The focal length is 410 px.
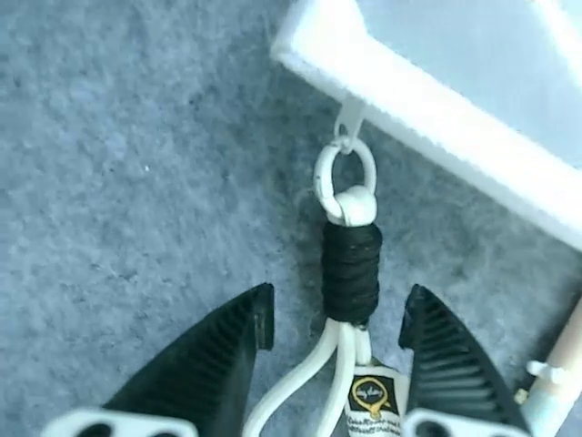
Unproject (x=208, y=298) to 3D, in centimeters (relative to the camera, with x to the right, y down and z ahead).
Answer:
(-3.0, 2.5, 13.2)

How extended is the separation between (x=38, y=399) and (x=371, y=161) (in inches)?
5.48

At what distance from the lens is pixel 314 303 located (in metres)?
0.132

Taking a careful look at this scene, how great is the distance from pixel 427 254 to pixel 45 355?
13.0 centimetres

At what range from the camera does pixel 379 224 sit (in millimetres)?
125

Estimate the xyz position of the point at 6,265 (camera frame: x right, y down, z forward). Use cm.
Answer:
(-9.2, 1.5, 12.9)

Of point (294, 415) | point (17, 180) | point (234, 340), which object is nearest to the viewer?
point (234, 340)

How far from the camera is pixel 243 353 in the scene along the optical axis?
0.326ft

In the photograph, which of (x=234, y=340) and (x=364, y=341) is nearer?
(x=234, y=340)

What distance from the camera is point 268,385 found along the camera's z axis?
0.140m

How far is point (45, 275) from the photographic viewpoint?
5.12 inches

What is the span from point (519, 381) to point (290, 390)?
77mm

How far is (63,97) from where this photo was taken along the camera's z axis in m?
0.116

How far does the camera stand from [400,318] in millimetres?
133

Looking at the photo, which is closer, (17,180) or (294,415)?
(17,180)

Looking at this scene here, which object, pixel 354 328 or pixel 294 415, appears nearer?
pixel 354 328

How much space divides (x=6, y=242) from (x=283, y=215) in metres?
0.086

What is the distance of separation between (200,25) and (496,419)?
0.380ft

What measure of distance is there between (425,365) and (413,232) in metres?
0.046

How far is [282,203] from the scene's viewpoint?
0.406ft

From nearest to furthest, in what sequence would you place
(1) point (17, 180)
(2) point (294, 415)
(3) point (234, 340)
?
(3) point (234, 340), (1) point (17, 180), (2) point (294, 415)

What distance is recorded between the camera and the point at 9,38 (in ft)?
0.366

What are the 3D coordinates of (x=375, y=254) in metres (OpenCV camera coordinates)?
(0.020, 0.010, 0.114)
